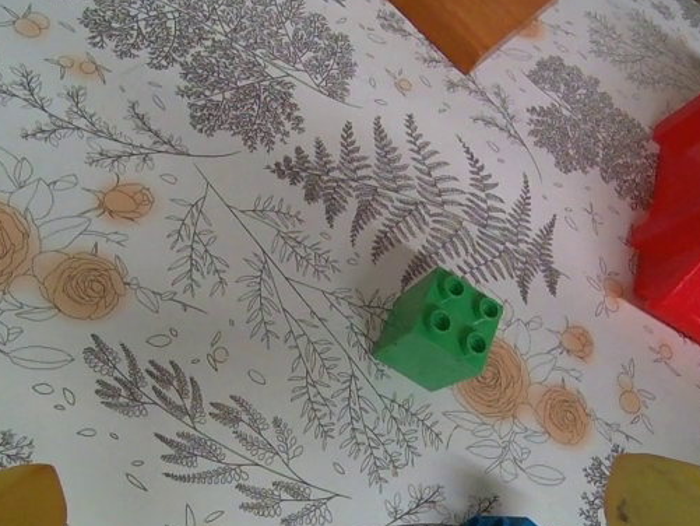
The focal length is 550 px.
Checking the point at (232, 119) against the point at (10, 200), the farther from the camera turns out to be the point at (232, 119).
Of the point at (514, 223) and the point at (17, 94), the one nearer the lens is the point at (17, 94).
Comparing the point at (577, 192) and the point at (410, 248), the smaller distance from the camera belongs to the point at (410, 248).
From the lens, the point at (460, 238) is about 274 millimeters away.
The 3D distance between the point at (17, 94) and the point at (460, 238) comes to 208 millimeters.
